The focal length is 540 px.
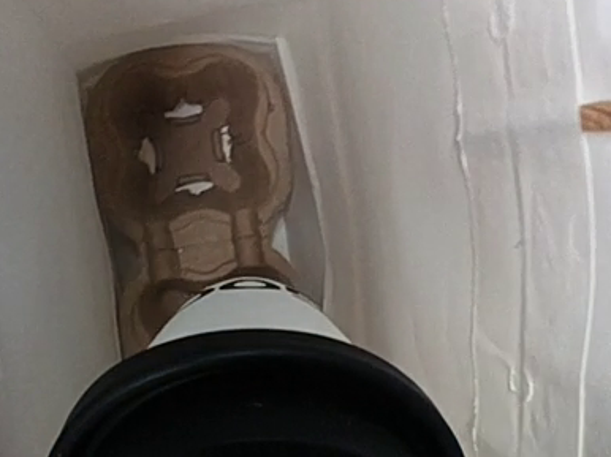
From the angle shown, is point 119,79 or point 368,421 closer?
point 368,421

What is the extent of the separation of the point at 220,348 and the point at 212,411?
11 mm

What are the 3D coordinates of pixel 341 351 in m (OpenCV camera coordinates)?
(0.006, 0.020, 0.088)

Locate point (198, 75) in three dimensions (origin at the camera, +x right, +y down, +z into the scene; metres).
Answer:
(-0.060, -0.089, 0.297)

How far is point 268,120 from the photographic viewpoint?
29.7 centimetres

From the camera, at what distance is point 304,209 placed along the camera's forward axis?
29.5cm

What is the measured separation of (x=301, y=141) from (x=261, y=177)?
0.030 meters

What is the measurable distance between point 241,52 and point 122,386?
24.3 centimetres

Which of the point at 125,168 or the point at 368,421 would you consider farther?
the point at 125,168

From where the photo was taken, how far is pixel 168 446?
73 millimetres

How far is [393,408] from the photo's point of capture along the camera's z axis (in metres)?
0.090

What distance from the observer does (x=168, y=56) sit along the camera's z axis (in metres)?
0.291

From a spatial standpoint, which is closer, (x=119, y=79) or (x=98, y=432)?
(x=98, y=432)

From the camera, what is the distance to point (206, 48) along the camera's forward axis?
291 mm

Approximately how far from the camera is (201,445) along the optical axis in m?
0.072

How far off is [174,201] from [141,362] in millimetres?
223

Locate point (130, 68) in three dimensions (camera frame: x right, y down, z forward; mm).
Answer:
(-99, -94, 291)

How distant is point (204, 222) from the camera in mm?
300

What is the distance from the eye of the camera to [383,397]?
8.9cm

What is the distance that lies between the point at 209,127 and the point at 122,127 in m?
0.051

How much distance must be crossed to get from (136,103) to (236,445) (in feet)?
0.864
